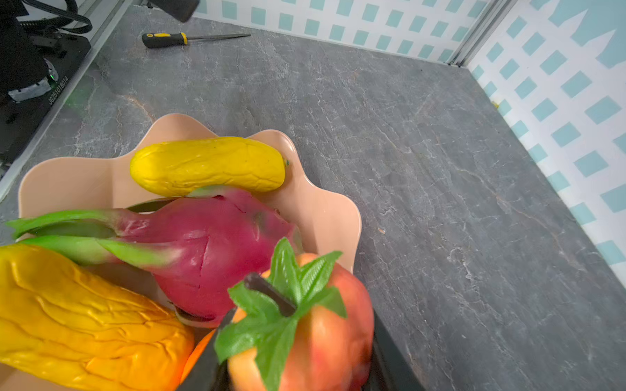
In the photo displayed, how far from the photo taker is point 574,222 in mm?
374

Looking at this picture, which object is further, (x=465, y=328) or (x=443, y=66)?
(x=443, y=66)

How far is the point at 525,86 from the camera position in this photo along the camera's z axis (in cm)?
48.6

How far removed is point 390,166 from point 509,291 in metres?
0.192

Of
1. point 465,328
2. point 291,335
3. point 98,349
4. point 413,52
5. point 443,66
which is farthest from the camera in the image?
point 413,52

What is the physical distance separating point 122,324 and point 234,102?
0.277 m

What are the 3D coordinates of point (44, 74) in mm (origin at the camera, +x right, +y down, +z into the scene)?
(-300, -126, 243)

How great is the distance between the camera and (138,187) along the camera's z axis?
7.71 inches

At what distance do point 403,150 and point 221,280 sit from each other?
317 millimetres

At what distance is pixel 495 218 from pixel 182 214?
0.383 m

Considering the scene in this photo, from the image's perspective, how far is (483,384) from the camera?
0.226 metres

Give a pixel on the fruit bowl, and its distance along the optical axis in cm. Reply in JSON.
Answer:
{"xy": [72, 183], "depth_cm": 16.5}

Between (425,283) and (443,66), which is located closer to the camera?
(425,283)

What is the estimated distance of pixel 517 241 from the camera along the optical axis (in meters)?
0.325

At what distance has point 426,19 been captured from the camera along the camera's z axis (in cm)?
54.0

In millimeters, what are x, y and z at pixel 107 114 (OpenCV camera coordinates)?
(-245, -91, 265)

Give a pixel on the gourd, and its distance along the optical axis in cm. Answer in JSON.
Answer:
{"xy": [69, 328], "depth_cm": 11.4}

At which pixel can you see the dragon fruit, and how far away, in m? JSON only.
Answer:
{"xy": [210, 245], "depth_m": 0.135}

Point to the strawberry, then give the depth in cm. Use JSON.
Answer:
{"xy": [319, 340], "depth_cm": 6.3}

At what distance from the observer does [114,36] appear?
33.3 centimetres

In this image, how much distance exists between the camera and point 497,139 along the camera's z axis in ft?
1.440
